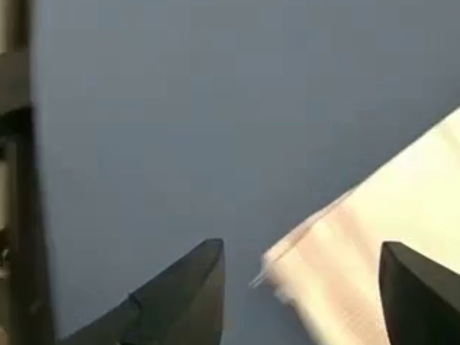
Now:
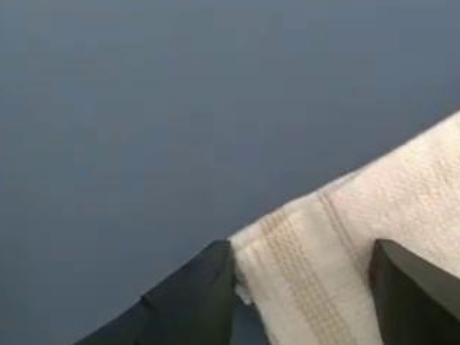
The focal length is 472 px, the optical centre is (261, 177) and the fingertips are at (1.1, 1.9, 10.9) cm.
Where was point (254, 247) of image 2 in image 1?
[287, 256]
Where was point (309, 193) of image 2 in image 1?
[327, 205]
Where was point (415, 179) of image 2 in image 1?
[407, 182]
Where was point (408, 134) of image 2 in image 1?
[398, 154]
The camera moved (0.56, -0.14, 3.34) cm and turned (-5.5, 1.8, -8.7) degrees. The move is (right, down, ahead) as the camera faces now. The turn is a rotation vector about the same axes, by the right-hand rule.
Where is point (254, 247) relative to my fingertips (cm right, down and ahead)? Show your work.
In image 1: (287, 256)
Lens distortion: too large to triangulate
Estimated depth: about 10.7 cm
Right of the camera = (x - centre x) * depth / focal length = (254 - 261) * 10.7 / 472 = -0.2 cm
Down from the camera = (y - centre y) * depth / focal length = (247 - 177) * 10.7 / 472 = 1.6 cm
Offset = (right, down, depth) - fingertips = (-0.2, 1.6, 10.7) - (1.1, 1.9, 10.9) = (-1.3, -0.3, -0.2) cm
Between the fingers? yes
